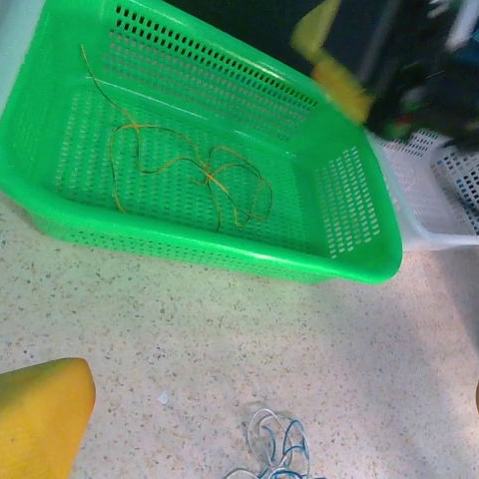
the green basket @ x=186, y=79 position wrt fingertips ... left 4.4 in / up 1.4 in / forward 15.5 in
